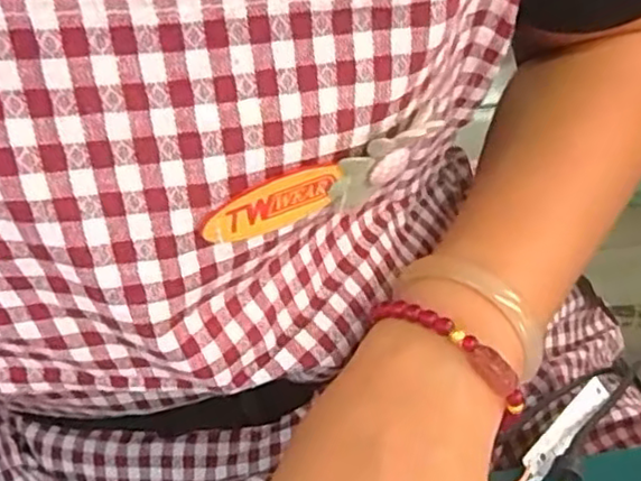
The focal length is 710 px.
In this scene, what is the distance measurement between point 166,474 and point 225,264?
0.17 m

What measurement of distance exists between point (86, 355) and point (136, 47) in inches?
3.75

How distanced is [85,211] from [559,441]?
7.81 inches

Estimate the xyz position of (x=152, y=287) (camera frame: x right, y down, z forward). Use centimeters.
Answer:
(-4.4, 1.4, 19.9)

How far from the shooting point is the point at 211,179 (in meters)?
0.19

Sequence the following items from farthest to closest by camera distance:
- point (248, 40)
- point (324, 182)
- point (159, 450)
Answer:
point (159, 450) → point (324, 182) → point (248, 40)

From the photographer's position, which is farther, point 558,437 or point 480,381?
point 558,437

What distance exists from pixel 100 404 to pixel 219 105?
169 mm

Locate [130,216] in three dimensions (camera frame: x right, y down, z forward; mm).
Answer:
(-46, -4, 189)

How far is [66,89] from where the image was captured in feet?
0.58

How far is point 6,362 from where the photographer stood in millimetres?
237

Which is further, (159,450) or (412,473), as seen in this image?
(159,450)

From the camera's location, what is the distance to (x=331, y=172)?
20.5 cm

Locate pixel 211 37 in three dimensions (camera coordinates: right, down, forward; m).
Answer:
(-0.024, -0.046, 0.182)

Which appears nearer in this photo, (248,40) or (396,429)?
(248,40)

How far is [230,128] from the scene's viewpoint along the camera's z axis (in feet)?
0.61

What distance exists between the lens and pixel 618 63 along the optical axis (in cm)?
30.2

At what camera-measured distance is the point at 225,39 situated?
0.18 meters

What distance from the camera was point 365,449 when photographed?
0.660ft

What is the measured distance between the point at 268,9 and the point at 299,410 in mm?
211

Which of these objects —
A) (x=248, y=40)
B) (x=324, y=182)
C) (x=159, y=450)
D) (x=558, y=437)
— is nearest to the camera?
(x=248, y=40)

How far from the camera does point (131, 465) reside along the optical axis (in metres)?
0.34

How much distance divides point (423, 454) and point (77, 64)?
13.4cm
